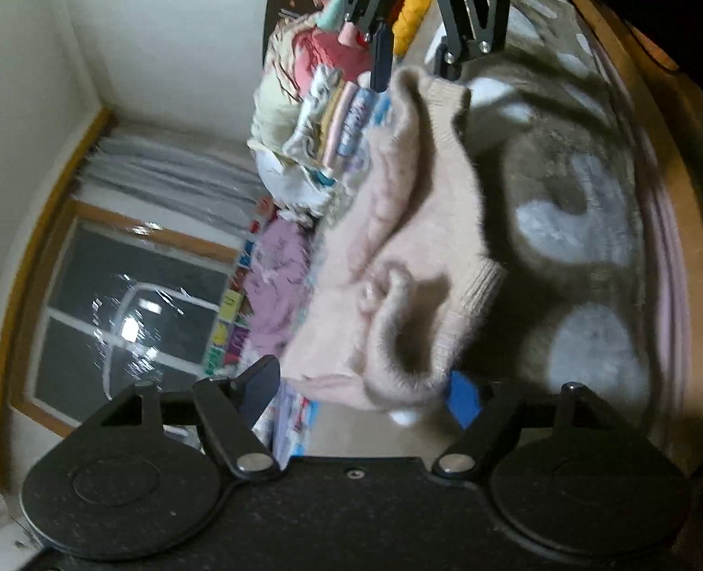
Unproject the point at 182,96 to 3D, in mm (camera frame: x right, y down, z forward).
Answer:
(-1062, -1184, 1712)

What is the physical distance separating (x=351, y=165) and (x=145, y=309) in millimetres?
1723

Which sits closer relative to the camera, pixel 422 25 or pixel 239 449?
pixel 239 449

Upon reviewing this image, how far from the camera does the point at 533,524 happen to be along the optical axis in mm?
38

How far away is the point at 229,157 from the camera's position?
205.8cm

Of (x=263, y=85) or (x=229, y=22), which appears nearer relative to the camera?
(x=263, y=85)

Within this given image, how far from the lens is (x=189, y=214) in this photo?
191.8 cm

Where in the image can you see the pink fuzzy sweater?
[400,245]

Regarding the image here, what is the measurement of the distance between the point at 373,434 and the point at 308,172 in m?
1.106

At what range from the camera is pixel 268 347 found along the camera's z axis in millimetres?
1531

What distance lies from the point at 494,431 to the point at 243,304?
6.345 ft

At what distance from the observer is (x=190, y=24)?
1.184 m

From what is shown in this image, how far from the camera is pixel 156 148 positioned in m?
1.893

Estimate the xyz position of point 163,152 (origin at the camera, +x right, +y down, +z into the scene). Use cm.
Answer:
(-125.6, -88.7, 190.5)

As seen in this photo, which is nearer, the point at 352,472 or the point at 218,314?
the point at 352,472

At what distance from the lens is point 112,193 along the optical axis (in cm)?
182.0

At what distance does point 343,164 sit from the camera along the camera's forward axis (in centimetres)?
60.2

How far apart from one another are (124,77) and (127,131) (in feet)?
1.575
